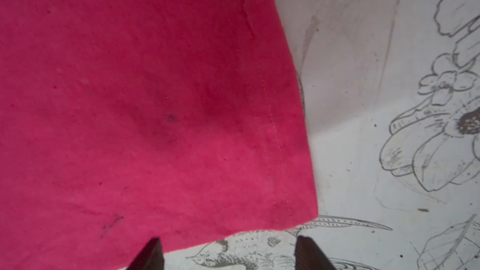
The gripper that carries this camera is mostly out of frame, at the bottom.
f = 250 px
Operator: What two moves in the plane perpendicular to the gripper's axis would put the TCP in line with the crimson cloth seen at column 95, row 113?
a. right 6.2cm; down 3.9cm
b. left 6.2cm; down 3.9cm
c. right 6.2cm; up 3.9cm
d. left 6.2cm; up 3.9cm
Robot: d
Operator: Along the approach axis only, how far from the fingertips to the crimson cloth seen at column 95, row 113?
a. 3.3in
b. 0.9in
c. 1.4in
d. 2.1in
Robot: c
